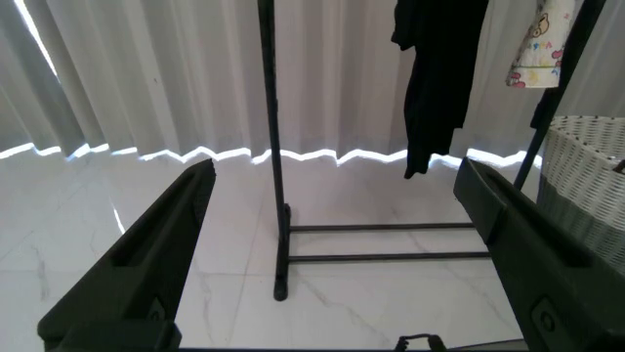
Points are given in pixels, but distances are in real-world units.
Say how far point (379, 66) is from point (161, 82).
It comes to 89.4 cm.
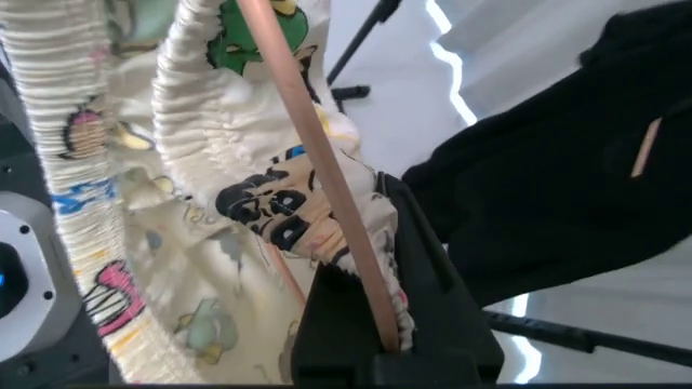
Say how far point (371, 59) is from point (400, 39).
It comes to 15.9 cm.
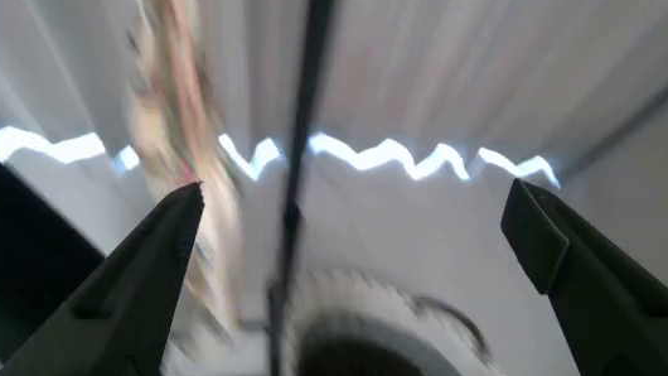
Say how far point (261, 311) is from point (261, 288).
It comes to 6.5 cm.
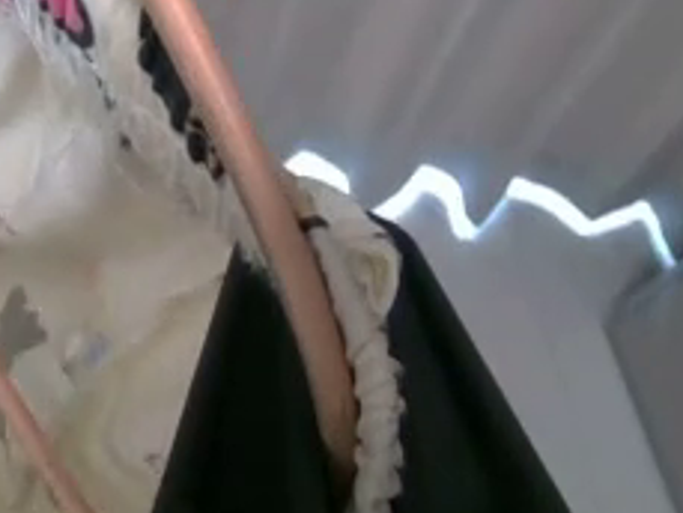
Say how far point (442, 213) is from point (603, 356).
It comes to 32.5 cm.
